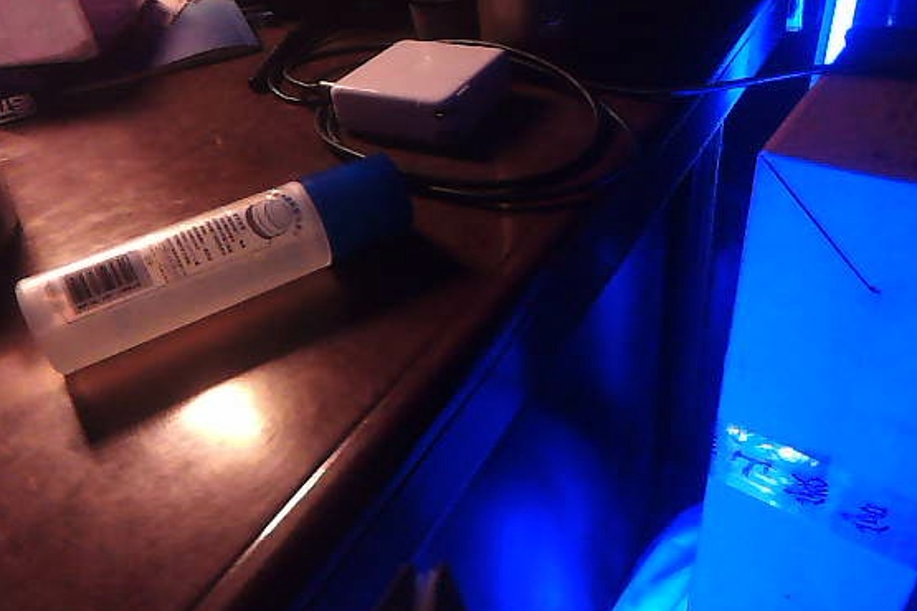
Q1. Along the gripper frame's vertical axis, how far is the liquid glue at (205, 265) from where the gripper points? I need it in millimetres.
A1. Down 64 millimetres.

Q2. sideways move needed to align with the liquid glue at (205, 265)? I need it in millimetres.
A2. Left 108 millimetres.

